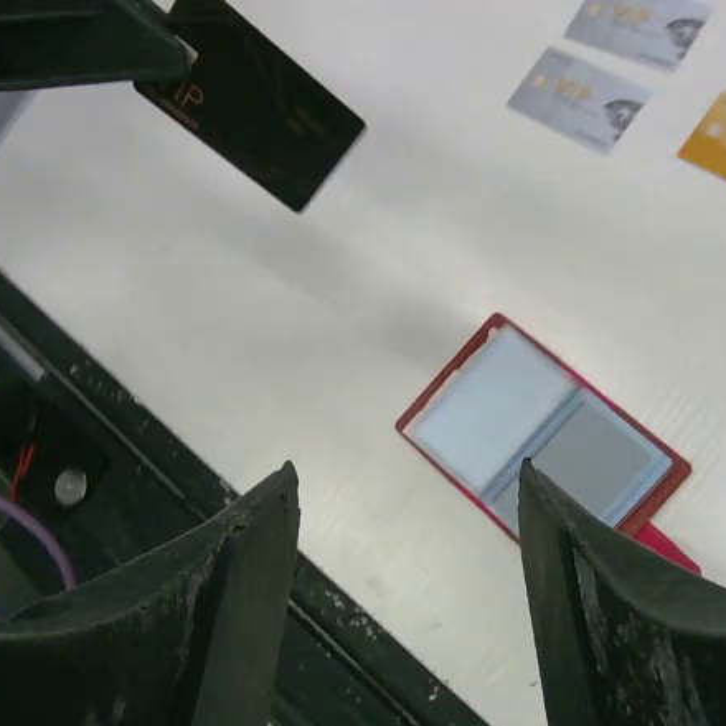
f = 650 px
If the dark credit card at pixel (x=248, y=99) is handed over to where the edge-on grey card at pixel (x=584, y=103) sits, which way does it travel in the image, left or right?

right

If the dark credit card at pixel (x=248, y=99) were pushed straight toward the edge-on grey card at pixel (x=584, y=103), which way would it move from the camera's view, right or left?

right

